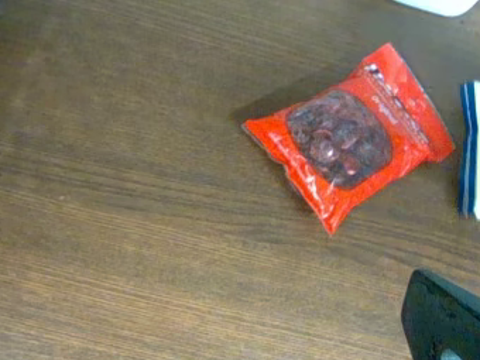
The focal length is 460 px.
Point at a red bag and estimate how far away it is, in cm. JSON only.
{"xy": [348, 140], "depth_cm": 38.1}
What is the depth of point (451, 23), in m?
0.493
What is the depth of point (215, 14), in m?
0.451
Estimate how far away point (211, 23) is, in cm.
44.7
